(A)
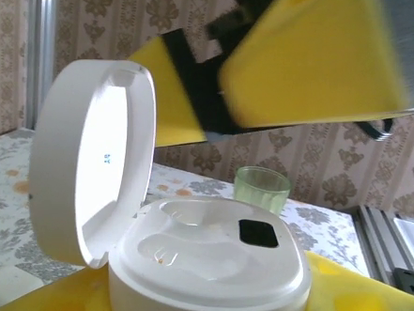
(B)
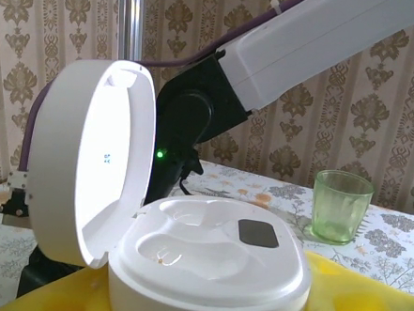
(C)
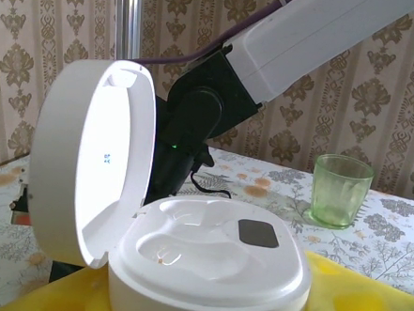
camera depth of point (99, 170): 79 millimeters.
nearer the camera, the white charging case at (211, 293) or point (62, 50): The white charging case at (211, 293).
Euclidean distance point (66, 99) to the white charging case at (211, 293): 38 millimeters.
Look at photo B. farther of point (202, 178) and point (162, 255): Point (202, 178).
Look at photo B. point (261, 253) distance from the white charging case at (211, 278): 15 millimeters.
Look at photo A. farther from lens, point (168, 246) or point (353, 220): Point (353, 220).
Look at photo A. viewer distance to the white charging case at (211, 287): 58 millimeters.
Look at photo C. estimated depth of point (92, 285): 70 millimeters.
